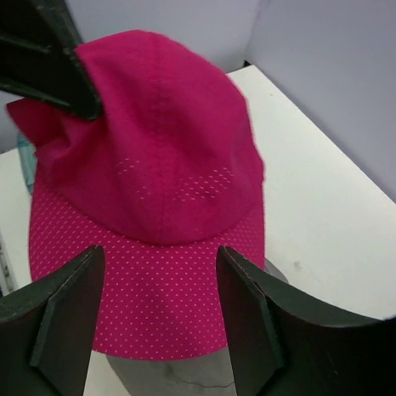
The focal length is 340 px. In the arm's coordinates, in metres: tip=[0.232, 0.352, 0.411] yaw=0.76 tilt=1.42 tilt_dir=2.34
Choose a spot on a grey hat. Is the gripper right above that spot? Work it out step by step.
Grey hat: pixel (187, 378)
Going straight down, the gripper lands at: (154, 275)
Gap right in the picture ≈ 0.029 m
Gap up in the picture ≈ -0.040 m
Picture right, in the arm's axes = (cos(yaw), sin(yaw)) = (cos(0.76), sin(0.76)) = (0.725, 0.689)
Picture up, in the arm's axes = (-sin(yaw), cos(yaw)) = (-0.689, 0.725)
Move = gap right · picture right + gap up · picture up = 0.029 · (0.725, 0.689) + (-0.040) · (-0.689, 0.725) = (0.049, -0.009) m
Goal = tip + move = (0.232, 0.352) + (0.049, -0.009) = (0.281, 0.343) m
Distance to move = √(0.049² + (-0.009)²) = 0.050 m
Lined up (within 0.02 m)? 0.050 ≥ 0.02, so no
